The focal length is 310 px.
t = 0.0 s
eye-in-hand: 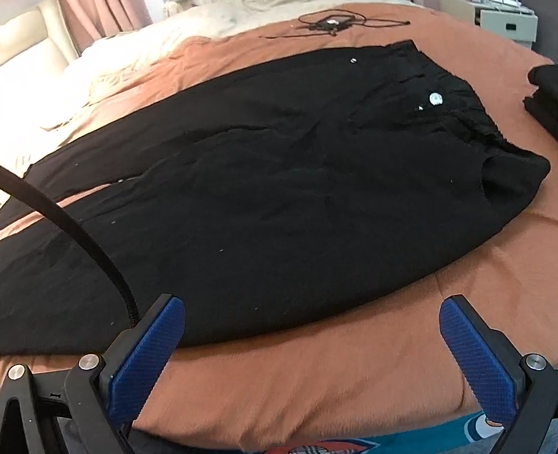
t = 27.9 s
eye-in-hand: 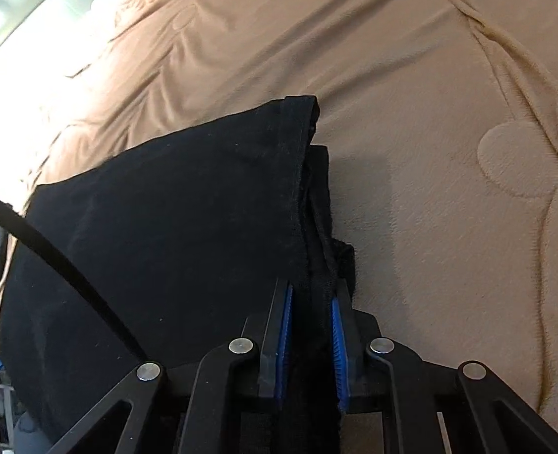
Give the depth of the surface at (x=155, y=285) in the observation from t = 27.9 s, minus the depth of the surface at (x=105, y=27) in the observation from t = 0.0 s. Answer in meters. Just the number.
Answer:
-1.1
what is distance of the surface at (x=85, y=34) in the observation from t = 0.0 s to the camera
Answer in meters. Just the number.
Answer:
1.3
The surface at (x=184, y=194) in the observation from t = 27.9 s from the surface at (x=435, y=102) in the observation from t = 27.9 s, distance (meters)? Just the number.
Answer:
0.2
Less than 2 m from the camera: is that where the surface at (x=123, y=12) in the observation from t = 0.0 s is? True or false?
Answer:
True.
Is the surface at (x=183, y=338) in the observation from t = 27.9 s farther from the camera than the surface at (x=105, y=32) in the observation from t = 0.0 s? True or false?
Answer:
False.
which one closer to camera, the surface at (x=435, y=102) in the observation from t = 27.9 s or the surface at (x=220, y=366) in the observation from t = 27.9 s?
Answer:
surface at (x=220, y=366) in the observation from t = 27.9 s
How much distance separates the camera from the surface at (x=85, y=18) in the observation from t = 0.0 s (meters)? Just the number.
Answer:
1.2
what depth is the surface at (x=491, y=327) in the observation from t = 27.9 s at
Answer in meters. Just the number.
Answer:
0.1
